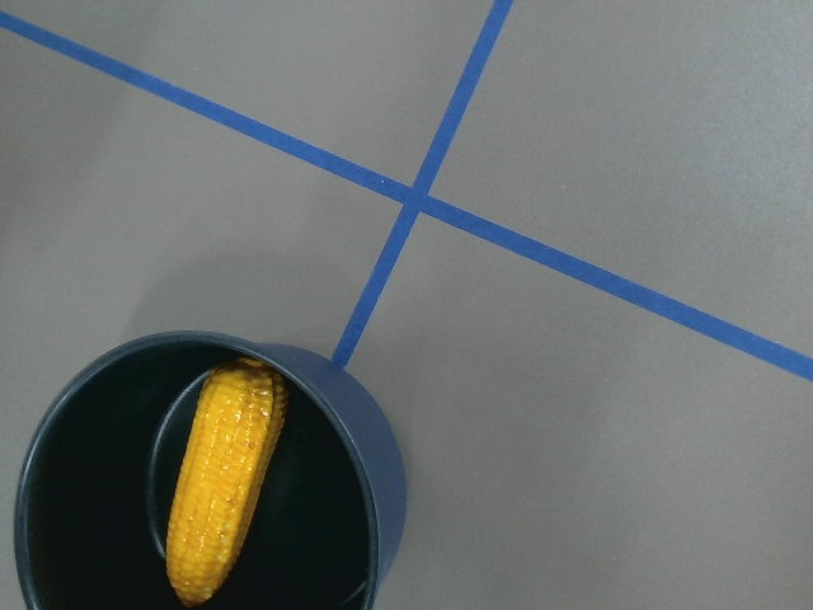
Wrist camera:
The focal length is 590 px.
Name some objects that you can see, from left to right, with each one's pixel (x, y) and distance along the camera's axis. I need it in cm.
- dark blue pot: [95, 488]; 31.1 cm
- yellow corn cob: [239, 417]; 31.1 cm

